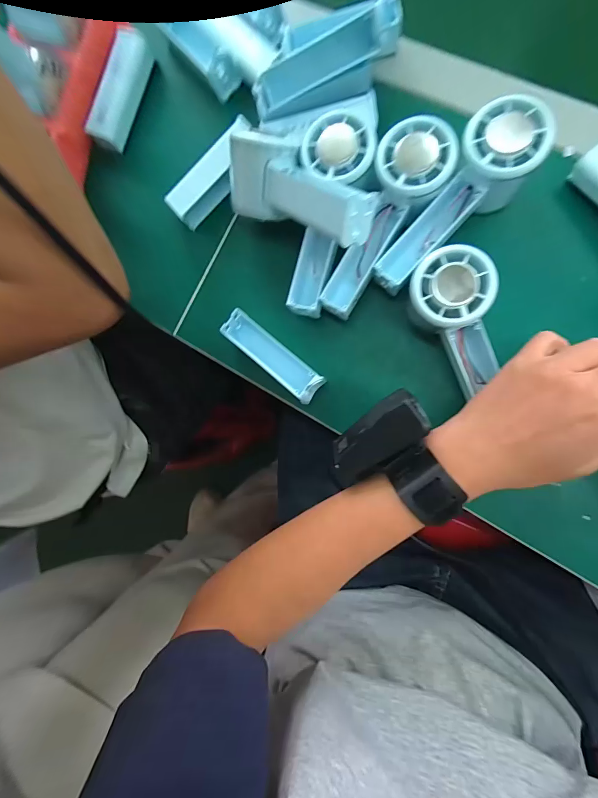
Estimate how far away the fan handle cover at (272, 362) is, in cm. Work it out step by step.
Edges: (227, 320), (315, 392)
Physical size ≈ 10.4 cm
Apparent size = sqrt((315 - 227)^2 + (392 - 320)^2) = 114 px
Focal length ≈ 360 px
Distance from the camera = focal length * physical size / apparent size = 360 * 10.4 / 114 = 32.8 cm
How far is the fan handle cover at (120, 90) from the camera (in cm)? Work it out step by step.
Edges: (141, 32), (101, 146)
Physical size ≈ 12.1 cm
Apparent size = sqrt((141 - 101)^2 + (146 - 32)^2) = 121 px
Distance from the camera = focal length * physical size / apparent size = 360 * 12.1 / 121 = 36.0 cm
